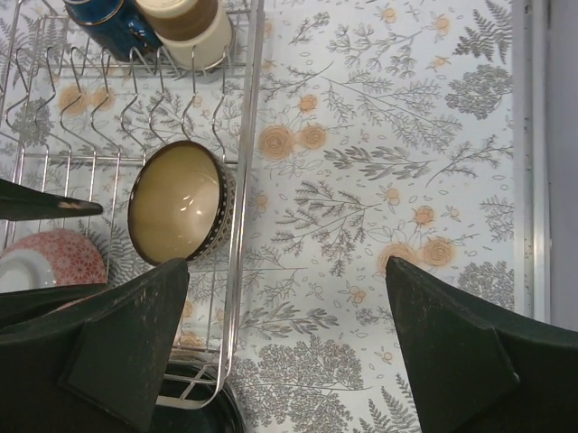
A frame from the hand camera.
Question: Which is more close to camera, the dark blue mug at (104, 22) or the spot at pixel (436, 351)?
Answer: spot at pixel (436, 351)

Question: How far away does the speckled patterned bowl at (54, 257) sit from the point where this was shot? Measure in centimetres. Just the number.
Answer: 34.0

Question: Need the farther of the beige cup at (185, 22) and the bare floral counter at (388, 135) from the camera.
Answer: bare floral counter

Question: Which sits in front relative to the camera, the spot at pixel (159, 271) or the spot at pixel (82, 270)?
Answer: spot at pixel (159, 271)

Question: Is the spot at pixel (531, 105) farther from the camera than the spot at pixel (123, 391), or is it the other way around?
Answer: spot at pixel (531, 105)

